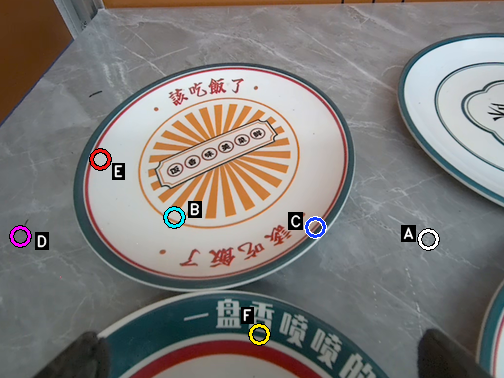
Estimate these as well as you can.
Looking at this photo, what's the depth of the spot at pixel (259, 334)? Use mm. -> 158 millimeters from the camera.
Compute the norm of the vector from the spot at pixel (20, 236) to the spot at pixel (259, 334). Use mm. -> Around 165 millimeters, point to point.
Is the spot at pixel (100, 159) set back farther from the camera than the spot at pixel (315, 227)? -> Yes.
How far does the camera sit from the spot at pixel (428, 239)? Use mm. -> Approximately 186 millimeters.
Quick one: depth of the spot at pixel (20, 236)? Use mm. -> Depth: 215 millimeters.
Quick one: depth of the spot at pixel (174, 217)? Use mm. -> 207 millimeters.
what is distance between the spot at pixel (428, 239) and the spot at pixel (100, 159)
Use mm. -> About 216 millimeters, straight-line.
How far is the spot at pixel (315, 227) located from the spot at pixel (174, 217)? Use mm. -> It's about 88 millimeters.
